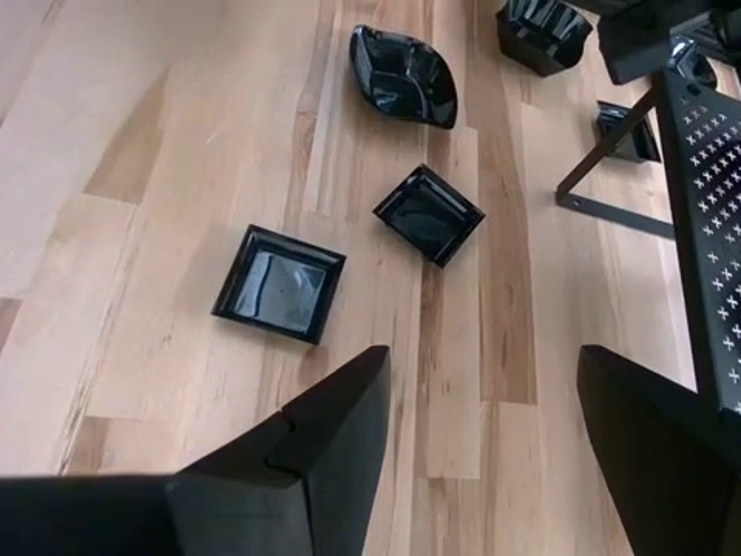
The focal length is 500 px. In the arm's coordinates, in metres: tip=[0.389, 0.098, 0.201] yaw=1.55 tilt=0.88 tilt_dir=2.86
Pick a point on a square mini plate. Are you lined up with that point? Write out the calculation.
Square mini plate: pixel (278, 286)
Going straight down, the gripper lands at: (355, 472)
Gap right in the image ~ -0.058 m
Gap up in the image ~ 0.102 m
Image right, in the arm's axes = (cos(yaw), sin(yaw)) = (cos(1.55), sin(1.55)) = (0.021, 1.000)
Image up, in the arm's axes = (-sin(yaw), cos(yaw)) = (-1.000, 0.021)
Move = gap right * image right + gap up * image up = -0.058 * (0.021, 1.000) + 0.102 * (-1.000, 0.021) = (-0.103, -0.056) m
Target = tip + move = (0.389, 0.098) + (-0.103, -0.056) = (0.286, 0.042) m
Distance to move = sqrt((-0.103)**2 + (-0.056)**2) = 0.117 m
Lined up (within 0.02 m)? 0.117 >= 0.02, so no
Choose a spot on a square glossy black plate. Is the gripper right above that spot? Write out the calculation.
Square glossy black plate: pixel (636, 149)
Going straight down, the gripper lands at: (355, 472)
Gap right in the image ~ 0.242 m
Gap up in the image ~ 0.299 m
Image right, in the arm's axes = (cos(yaw), sin(yaw)) = (cos(1.55), sin(1.55)) = (0.021, 1.000)
Image up, in the arm's axes = (-sin(yaw), cos(yaw)) = (-1.000, 0.021)
Move = gap right * image right + gap up * image up = 0.242 * (0.021, 1.000) + 0.299 * (-1.000, 0.021) = (-0.294, 0.248) m
Target = tip + move = (0.389, 0.098) + (-0.294, 0.248) = (0.095, 0.346) m
Distance to move = sqrt((-0.294)**2 + 0.248**2) = 0.385 m
Lined up (within 0.02 m)? 0.385 >= 0.02, so no
